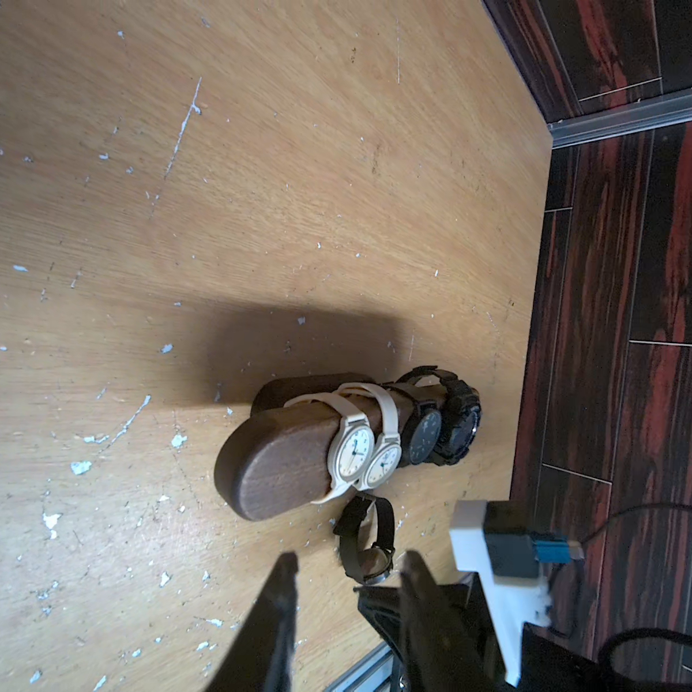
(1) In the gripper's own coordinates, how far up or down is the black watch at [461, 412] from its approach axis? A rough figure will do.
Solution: down: 8 centimetres
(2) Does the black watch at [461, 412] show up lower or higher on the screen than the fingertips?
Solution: higher
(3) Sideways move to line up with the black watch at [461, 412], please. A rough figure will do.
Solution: right: 9 centimetres
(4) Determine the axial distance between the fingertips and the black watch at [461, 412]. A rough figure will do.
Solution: 18 centimetres
